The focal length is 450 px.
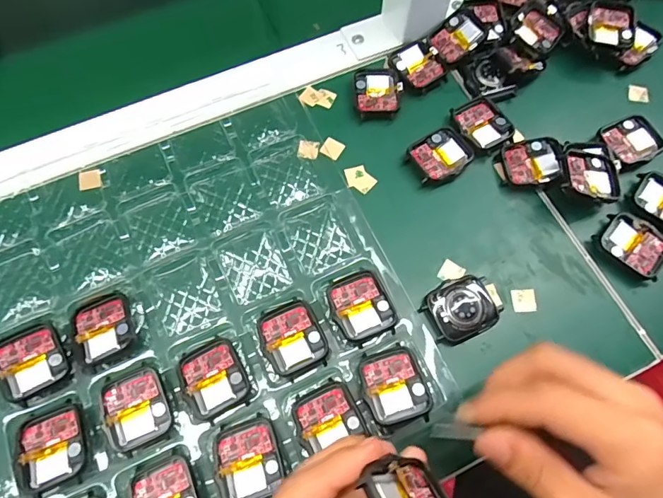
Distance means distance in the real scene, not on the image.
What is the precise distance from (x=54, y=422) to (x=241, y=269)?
0.473 ft

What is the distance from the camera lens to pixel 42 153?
358mm

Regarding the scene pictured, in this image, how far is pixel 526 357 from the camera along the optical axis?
22.3cm

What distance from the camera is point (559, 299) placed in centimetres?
30.6

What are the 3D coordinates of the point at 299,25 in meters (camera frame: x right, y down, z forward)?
(-0.056, -0.391, 0.782)

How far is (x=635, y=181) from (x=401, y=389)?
24.0cm

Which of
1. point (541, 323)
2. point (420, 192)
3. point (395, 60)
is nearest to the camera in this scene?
point (541, 323)

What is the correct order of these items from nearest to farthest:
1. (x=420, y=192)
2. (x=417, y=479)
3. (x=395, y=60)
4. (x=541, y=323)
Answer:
(x=417, y=479) → (x=541, y=323) → (x=420, y=192) → (x=395, y=60)

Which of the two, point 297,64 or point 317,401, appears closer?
point 317,401

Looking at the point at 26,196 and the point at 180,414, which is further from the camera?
the point at 26,196

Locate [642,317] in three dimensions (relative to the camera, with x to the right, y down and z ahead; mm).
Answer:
(315, 70, 453)

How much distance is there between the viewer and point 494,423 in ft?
0.705

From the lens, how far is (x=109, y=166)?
0.338m

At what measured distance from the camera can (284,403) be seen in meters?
0.281

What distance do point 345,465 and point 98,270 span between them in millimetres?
218

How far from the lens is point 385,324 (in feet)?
0.942

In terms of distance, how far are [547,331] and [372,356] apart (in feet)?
0.393

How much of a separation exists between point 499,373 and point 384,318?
81 mm

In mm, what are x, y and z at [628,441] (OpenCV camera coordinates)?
(128, 83, 193)

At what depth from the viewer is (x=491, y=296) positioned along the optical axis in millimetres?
305

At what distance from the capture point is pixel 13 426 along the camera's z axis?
0.269m

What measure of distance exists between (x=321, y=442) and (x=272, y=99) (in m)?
0.255
